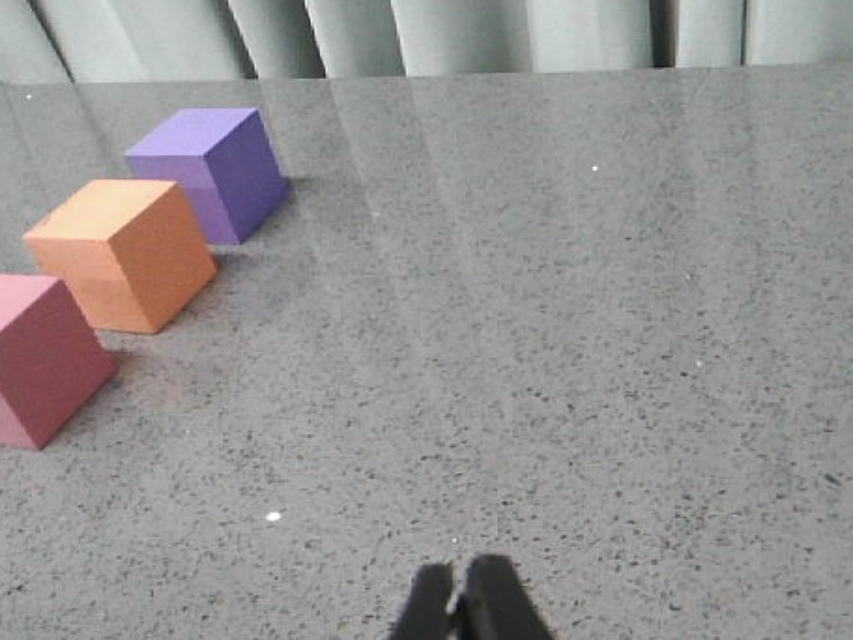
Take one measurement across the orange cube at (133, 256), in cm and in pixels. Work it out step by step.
Actual size ≈ 8.5 cm
Opposite edges: (81, 191), (178, 312)
Size in the image = √((178 - 81)² + (312 - 191)²) = 155 px
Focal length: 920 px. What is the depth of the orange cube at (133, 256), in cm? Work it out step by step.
Distance from the camera = focal length × actual size / size in the image = 920 × 8.5 / 155 = 50.5 cm
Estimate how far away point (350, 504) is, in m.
0.369
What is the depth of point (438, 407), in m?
0.404
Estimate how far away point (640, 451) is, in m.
0.359
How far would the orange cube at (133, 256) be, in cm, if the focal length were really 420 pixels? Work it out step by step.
Distance from the camera = focal length × actual size / size in the image = 420 × 8.5 / 155 = 23.0 cm
